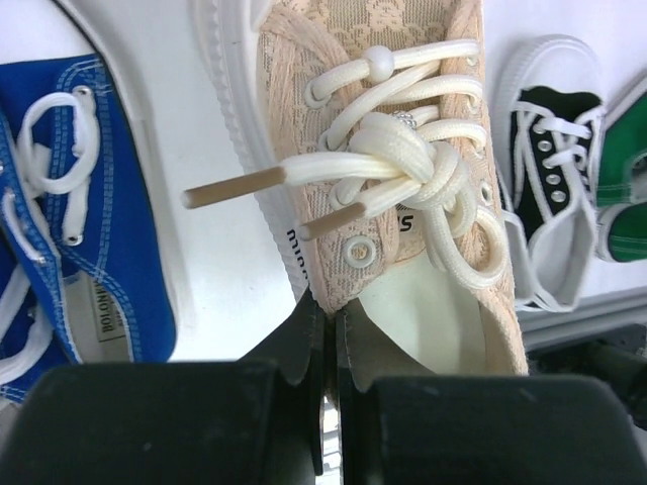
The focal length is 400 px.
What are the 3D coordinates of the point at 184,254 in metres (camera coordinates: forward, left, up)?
(0.290, 0.106, -0.008)

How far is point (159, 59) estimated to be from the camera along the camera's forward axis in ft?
0.87

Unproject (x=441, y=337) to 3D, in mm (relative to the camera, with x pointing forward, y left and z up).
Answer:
(154, -44, -37)

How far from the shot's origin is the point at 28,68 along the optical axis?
8.10 inches

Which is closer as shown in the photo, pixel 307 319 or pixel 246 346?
pixel 307 319

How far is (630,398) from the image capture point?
0.41m

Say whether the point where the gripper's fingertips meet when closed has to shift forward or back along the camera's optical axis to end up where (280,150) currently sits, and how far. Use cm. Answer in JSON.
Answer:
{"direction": "back", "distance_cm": 2.5}

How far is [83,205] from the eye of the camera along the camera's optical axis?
216 mm

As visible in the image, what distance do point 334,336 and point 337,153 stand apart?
4.9cm

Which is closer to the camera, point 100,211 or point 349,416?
point 349,416

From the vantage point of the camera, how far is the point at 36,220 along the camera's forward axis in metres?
0.20

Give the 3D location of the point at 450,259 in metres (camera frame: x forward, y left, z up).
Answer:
(0.125, -0.039, -0.005)

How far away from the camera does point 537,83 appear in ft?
1.09

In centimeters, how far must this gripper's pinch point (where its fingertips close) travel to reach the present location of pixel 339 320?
4.6

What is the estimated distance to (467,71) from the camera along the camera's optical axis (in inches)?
5.11

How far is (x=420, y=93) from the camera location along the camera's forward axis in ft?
0.40

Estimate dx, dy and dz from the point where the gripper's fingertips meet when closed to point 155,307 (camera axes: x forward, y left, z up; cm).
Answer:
(9.8, 11.0, -2.1)

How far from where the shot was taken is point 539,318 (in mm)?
457

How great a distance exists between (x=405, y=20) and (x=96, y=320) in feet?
0.81

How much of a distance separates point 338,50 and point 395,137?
0.04 metres

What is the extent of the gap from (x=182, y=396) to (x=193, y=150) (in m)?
0.28

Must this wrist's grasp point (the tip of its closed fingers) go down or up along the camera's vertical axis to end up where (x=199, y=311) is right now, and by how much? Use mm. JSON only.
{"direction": "down", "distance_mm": 33}

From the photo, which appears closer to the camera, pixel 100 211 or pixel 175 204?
pixel 100 211

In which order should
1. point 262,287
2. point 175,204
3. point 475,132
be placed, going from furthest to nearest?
point 262,287
point 175,204
point 475,132

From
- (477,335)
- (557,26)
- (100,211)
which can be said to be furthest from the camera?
(557,26)

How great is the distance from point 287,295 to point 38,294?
6.68 inches

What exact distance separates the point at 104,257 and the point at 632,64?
548 mm
